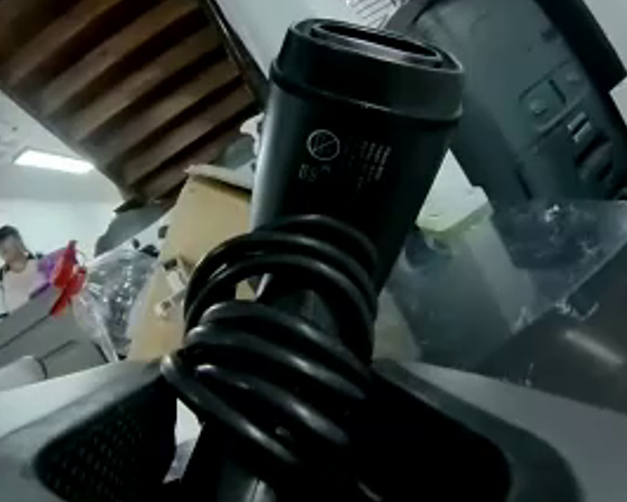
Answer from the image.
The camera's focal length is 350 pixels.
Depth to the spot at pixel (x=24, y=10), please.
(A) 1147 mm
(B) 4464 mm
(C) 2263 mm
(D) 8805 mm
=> A
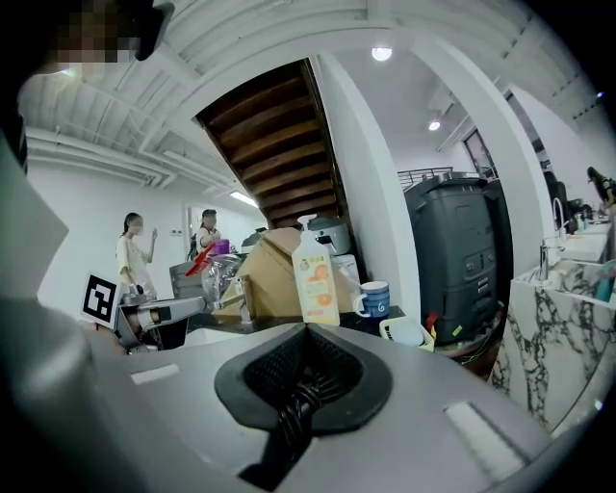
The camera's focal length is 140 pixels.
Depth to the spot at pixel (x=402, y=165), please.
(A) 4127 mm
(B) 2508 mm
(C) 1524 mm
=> A
